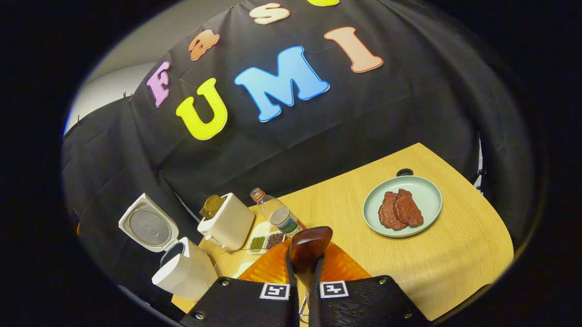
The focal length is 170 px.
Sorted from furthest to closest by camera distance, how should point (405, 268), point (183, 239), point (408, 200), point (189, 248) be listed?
point (183, 239)
point (189, 248)
point (408, 200)
point (405, 268)

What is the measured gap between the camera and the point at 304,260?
0.304ft

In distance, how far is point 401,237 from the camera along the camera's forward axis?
0.761ft

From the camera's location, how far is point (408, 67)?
426 mm

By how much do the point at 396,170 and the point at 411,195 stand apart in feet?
0.51

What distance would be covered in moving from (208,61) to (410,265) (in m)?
1.12

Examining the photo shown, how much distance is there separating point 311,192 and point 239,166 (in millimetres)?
390

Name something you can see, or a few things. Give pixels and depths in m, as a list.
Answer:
- wooden spoon (309, 244): 0.091 m
- divided grain dish (265, 240): 0.469 m

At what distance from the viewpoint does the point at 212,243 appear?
0.62 metres

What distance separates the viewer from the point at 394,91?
1.624ft

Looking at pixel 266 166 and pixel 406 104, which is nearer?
pixel 406 104

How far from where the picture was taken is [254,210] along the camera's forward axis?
699 millimetres

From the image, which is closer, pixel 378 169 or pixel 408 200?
pixel 408 200

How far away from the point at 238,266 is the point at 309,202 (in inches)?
13.99

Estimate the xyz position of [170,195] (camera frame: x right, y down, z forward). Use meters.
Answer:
(-0.792, 0.225, 0.821)

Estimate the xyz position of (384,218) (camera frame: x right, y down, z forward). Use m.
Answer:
(0.204, 0.138, 0.297)

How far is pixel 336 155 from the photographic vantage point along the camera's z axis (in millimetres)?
662

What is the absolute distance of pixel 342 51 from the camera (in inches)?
19.15
